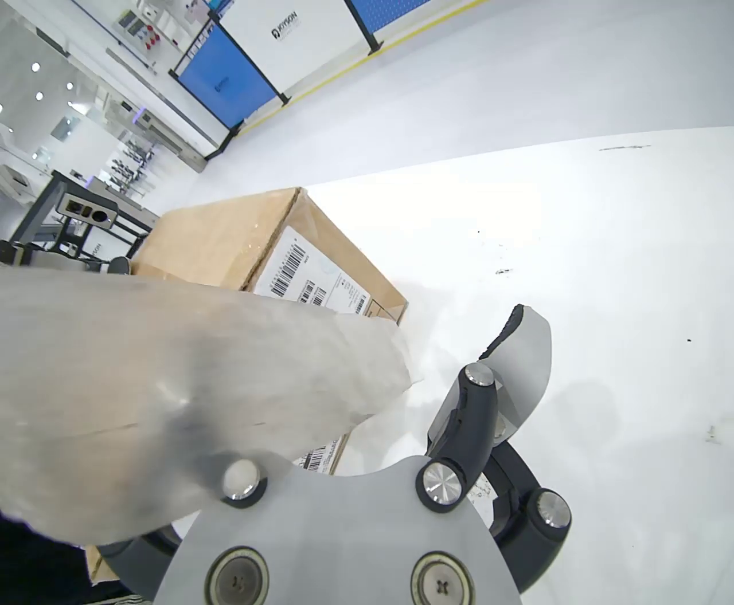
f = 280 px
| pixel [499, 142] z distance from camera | 1155 mm |
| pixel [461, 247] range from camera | 270 mm |
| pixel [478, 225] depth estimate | 268 mm |
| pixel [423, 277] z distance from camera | 281 mm |
